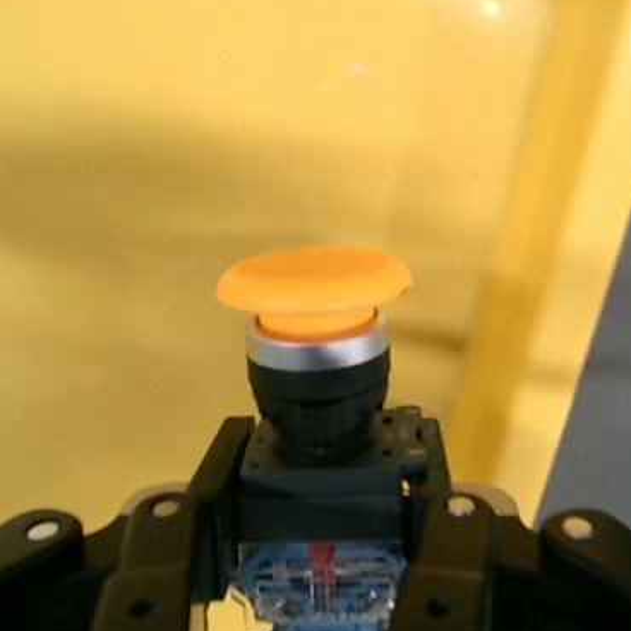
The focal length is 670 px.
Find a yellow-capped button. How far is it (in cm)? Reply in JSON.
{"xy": [323, 292], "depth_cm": 12.6}
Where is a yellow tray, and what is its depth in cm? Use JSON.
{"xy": [124, 57], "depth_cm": 17.8}
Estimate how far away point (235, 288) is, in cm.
12.8
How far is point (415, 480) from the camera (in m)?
0.129
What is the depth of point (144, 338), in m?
0.200
